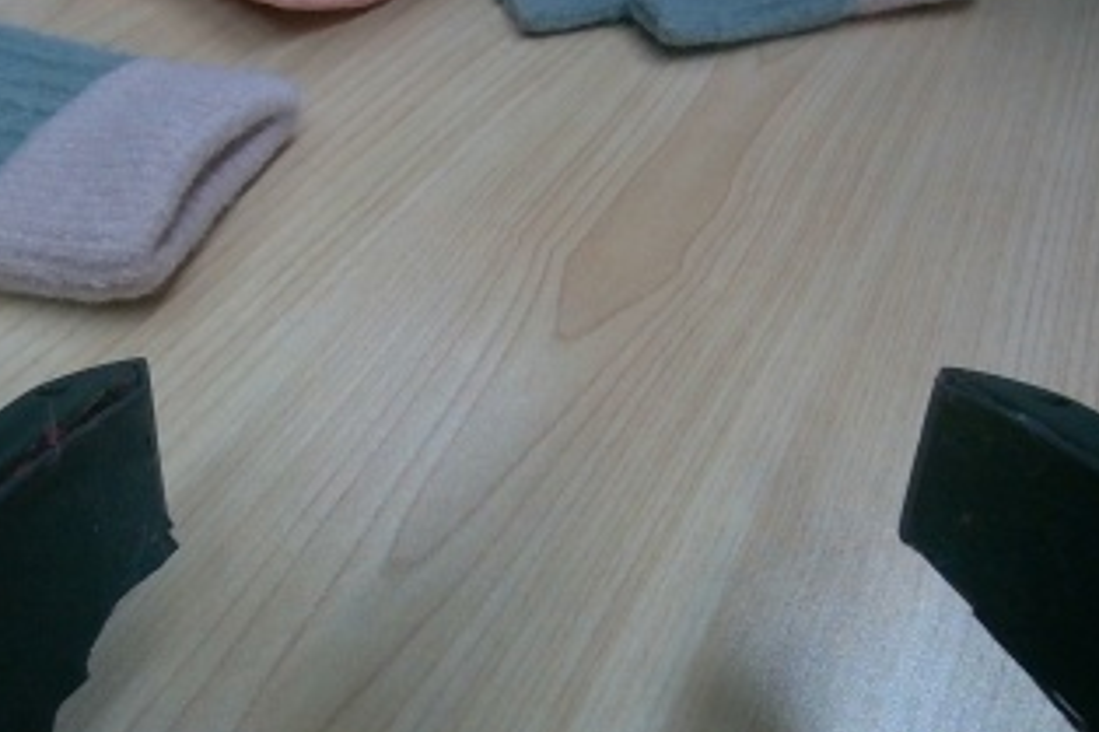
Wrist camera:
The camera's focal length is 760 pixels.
Question: What's the depth of the knit glove seen at (x=5, y=159) in this frame? Reply in plain English.
Answer: From the viewpoint of this photo, the knit glove seen at (x=5, y=159) is 18.2 cm away.

Question: Could you tell me the width of the pale pink cuff seen at (x=82, y=225)? Reply in plain English.
Answer: For the pale pink cuff seen at (x=82, y=225), the width is 7.6 cm.

Question: What's the distance to the pale pink cuff seen at (x=82, y=225) from the camera position? Reply in plain English.
Answer: By my estimate, the pale pink cuff seen at (x=82, y=225) is 16.1 cm from the camera.

